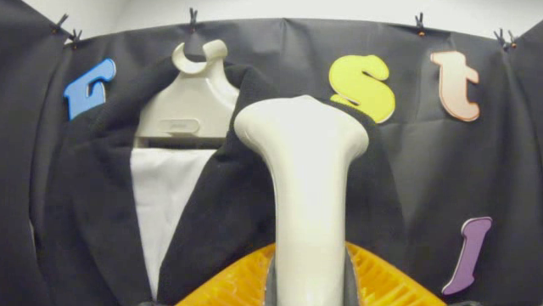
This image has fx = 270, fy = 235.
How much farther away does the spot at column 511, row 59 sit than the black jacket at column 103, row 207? About 44.3 centimeters further away.
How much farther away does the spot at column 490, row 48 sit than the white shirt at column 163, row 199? About 47.9 centimeters further away.
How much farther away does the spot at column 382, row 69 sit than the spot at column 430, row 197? About 9.7 centimeters further away.
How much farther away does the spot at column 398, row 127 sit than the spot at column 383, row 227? About 47.9 centimeters further away.
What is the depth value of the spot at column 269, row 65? I'd say 76.6 centimeters.
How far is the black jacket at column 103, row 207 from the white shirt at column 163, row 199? Straight line: 6.5 centimeters.
